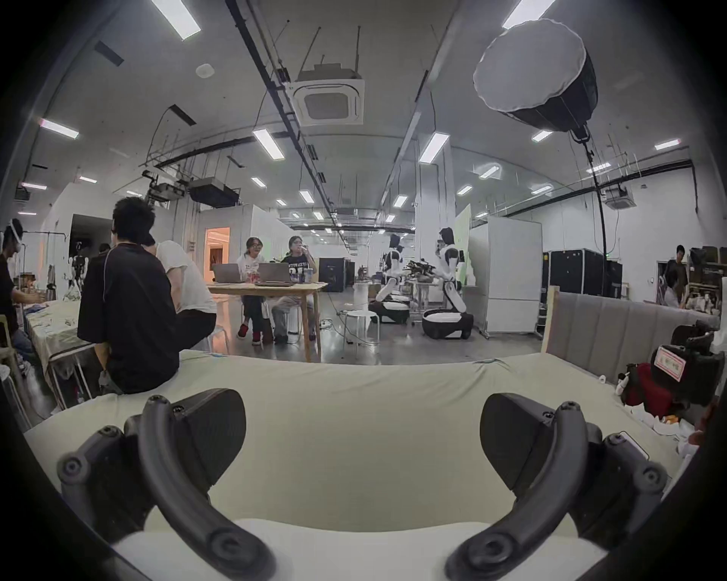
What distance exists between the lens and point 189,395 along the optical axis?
0.495m

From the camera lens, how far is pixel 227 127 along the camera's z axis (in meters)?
3.287

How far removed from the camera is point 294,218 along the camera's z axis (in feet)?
25.759

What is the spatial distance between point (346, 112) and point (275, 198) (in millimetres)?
5694

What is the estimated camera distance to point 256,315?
2274mm

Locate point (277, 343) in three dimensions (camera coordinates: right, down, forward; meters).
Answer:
(-1.037, 0.628, 2.395)

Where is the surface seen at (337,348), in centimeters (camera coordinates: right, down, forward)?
(-30.3, 65.0, 235.2)

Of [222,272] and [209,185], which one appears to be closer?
[222,272]

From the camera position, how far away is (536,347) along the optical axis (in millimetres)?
2170

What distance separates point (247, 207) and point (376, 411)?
710.9 cm

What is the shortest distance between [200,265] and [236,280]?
18.774ft

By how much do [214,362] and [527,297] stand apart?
360.2 centimetres

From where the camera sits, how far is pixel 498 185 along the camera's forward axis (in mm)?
5888

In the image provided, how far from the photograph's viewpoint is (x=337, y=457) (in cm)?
37.9

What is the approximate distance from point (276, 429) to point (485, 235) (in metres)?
3.332

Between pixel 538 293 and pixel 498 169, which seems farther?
pixel 498 169

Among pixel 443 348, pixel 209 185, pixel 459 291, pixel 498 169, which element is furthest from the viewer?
pixel 498 169

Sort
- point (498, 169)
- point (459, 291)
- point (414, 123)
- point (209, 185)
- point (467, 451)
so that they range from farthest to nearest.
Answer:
point (498, 169) > point (209, 185) > point (414, 123) > point (459, 291) > point (467, 451)

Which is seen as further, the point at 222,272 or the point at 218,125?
the point at 218,125

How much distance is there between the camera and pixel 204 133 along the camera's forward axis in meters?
3.267

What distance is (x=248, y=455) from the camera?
1.104ft

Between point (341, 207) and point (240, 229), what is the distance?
4051 mm

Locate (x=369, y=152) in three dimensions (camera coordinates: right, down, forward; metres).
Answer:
(0.163, -4.342, 5.848)
